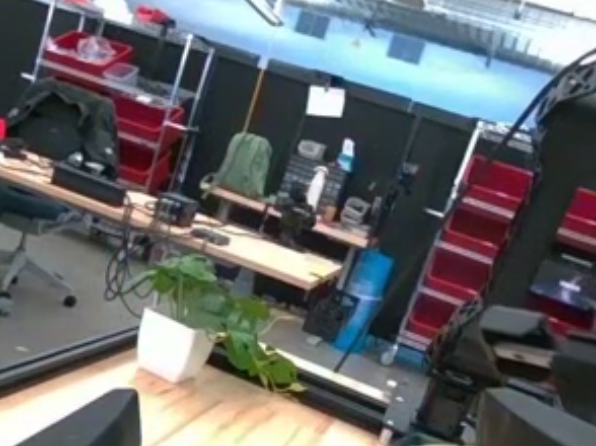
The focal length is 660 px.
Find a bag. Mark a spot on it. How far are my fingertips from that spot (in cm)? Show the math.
Where the fingertips would meet: pixel (316, 425), depth ≈ 11.0 cm
Bag: pixel (246, 163), depth ≈ 400.8 cm
Forward = object depth - fingertip depth = 400.8 - 11.0 = 389.8 cm
Right of the fingertips ≈ -6.4 cm
Down from the fingertips ≈ -91.6 cm
Straight-line distance = sqrt(forward^2 + right^2 + down^2) = sqrt(389.8^2 + (-6.4)^2 + (-91.6)^2) = 400.5 cm
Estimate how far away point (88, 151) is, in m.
3.29
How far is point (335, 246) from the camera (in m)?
3.73
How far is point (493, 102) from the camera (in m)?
4.44
